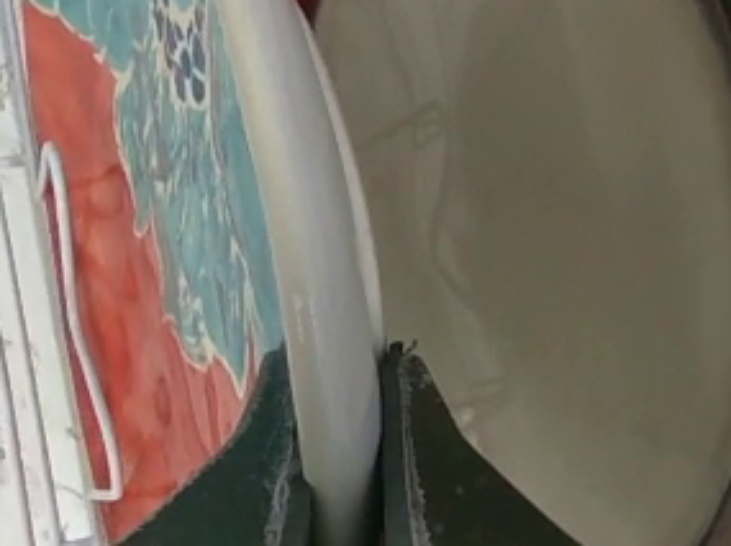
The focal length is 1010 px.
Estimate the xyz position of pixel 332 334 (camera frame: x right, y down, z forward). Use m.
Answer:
(-0.003, 0.006, 0.104)

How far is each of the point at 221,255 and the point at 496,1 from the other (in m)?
0.075

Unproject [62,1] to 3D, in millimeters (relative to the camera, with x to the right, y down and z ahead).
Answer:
(-73, -65, 238)

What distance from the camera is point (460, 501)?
0.297 ft

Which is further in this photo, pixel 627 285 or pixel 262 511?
pixel 627 285

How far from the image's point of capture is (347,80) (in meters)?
0.255

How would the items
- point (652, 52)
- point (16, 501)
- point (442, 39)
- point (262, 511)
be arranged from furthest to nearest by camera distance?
point (16, 501)
point (442, 39)
point (652, 52)
point (262, 511)

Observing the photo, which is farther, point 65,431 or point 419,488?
point 65,431

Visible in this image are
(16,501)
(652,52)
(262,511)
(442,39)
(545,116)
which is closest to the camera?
(262,511)

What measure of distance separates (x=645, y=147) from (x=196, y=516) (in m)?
0.111

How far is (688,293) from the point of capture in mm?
165

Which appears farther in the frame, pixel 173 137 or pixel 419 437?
pixel 173 137

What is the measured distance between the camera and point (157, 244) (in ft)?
0.735

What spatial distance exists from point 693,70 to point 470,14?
6.5cm

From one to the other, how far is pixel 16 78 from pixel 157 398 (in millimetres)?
129

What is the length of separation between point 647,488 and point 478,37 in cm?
9.5

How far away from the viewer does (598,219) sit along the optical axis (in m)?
0.183

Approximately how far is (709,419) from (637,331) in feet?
0.067

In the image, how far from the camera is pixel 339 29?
256mm

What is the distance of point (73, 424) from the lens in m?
0.303

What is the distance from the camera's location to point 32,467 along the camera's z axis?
0.299 m

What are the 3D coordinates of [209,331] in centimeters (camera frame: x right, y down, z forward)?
(-3.1, 1.2, 19.9)

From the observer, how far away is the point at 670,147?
6.45 inches
